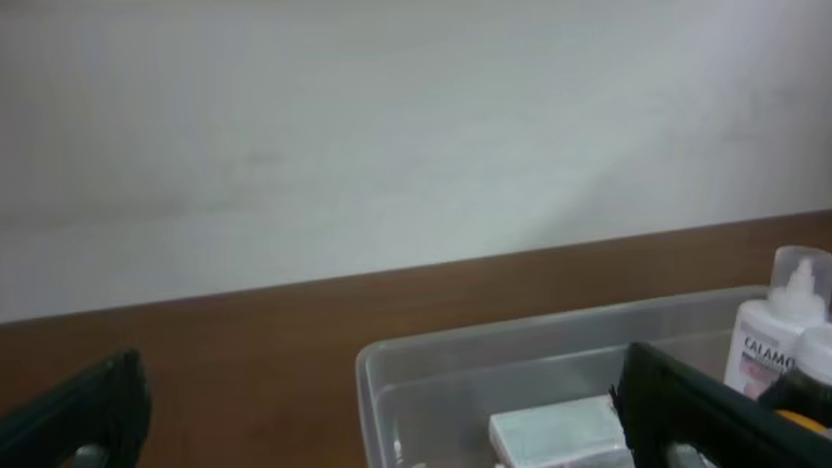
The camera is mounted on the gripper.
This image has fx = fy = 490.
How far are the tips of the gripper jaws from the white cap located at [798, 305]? 0.344 meters
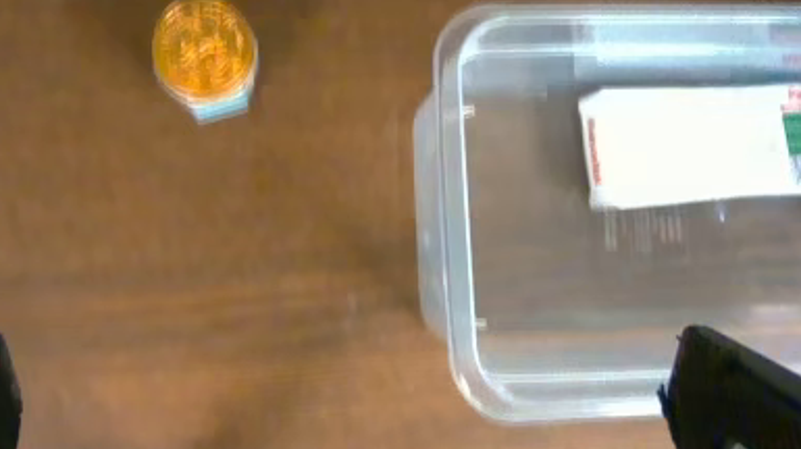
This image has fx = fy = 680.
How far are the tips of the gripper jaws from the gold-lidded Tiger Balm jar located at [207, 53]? 0.186 meters
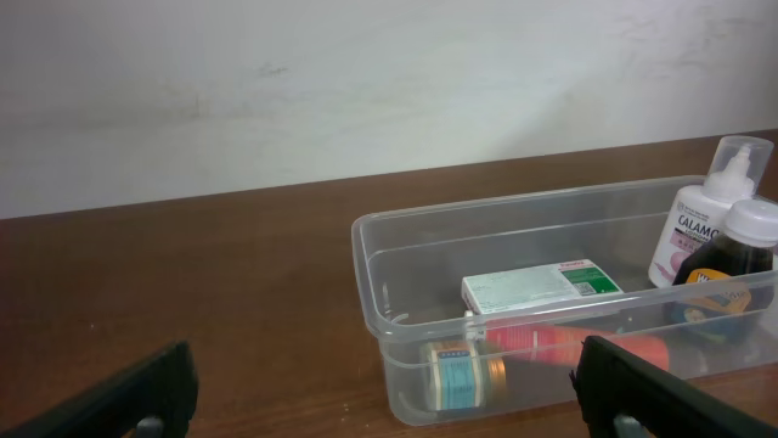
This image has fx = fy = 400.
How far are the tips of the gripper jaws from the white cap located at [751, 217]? 0.287 meters
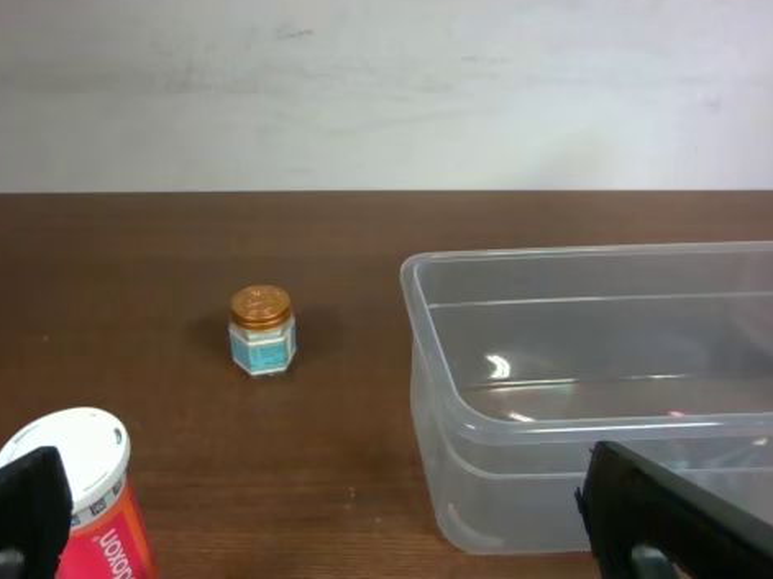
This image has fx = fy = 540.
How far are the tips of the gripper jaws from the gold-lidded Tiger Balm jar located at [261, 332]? 0.248 meters
